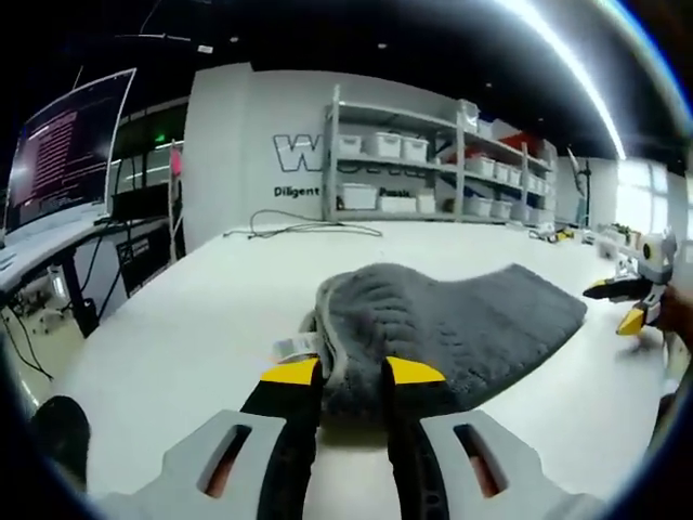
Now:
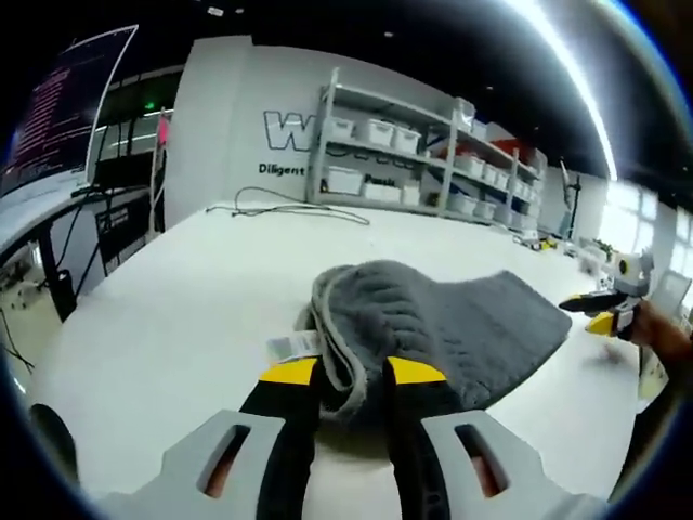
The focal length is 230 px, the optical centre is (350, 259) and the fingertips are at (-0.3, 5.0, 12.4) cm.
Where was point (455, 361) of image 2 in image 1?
[448, 352]
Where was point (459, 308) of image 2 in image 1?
[462, 303]
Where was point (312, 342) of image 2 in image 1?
[313, 342]
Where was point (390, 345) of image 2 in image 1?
[379, 337]
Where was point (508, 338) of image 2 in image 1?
[512, 328]
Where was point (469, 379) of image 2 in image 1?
[461, 368]
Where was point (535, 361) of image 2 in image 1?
[542, 348]
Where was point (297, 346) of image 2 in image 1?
[298, 345]
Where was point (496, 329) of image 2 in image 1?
[498, 320]
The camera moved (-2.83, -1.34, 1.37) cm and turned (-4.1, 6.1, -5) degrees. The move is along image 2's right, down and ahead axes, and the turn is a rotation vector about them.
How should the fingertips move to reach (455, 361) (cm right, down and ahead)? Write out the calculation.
Match in image 1: (448, 352)
Lens distortion: too large to triangulate
Depth ≈ 14.8 cm
Right of the camera ≈ 7.9 cm
Down from the camera ≈ 7.7 cm
From the fingertips = (right, down, depth) - fingertips = (7.9, 7.7, 14.8) - (-0.3, 5.0, 12.4) = (8.2, 2.7, 2.4) cm
Would closing now pinch that exact spot? no
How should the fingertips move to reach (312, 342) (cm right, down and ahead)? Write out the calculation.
Match in image 1: (313, 342)
Lens distortion: small
Without the rotation = (313, 342) rotated by (4.1, -6.1, 5) degrees = (282, 321)
Shift in x = 282 - 312 = -30 px
Pixels from centre = 282 - 350 = -68 px
Depth = (focal length * move right - pixels from centre * move ahead) / shift = (230 * (-2.83) - (-68) * 1.37) / (-30) = (-650.9 - (-93.16)) / (-30) = -557.74 / (-30) = 18.6 cm
Right of the camera ≈ -3.3 cm
Down from the camera ≈ 7.2 cm
From the fingertips = (right, down, depth) - fingertips = (-3.3, 7.2, 18.6) - (-0.3, 5.0, 12.4) = (-3.0, 2.2, 6.2) cm
Would closing now pinch that exact spot? no
